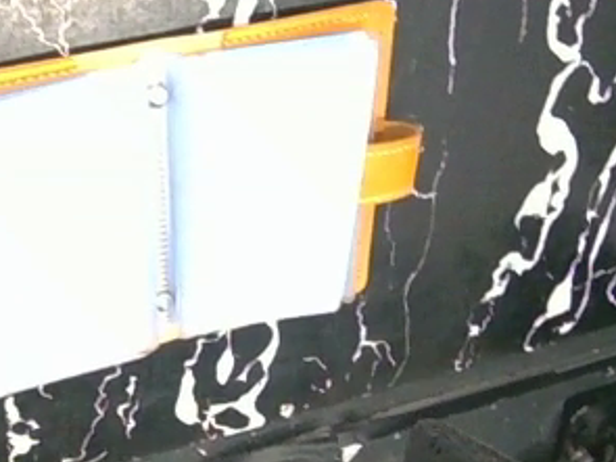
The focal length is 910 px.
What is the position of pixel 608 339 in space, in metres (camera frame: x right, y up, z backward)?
(0.139, -0.053, -0.453)

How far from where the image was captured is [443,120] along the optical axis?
327 millimetres

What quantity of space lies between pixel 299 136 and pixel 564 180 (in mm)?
142

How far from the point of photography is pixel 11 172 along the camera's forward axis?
238 mm

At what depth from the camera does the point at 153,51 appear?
254mm

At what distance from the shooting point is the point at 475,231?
364 mm

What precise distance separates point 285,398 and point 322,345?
2.6 centimetres

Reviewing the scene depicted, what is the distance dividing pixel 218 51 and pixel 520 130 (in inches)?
5.32

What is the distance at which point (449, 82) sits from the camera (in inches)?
12.63

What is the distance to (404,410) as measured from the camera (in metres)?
0.402

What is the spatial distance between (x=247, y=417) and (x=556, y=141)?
156 millimetres

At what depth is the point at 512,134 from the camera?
350mm

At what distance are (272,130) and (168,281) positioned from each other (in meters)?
0.057

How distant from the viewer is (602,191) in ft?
1.292

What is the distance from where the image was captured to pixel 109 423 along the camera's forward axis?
0.313 m

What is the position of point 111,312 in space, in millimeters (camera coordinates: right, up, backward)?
(-61, -25, -276)

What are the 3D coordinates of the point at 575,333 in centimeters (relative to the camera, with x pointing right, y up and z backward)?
(12.0, -4.8, -43.7)
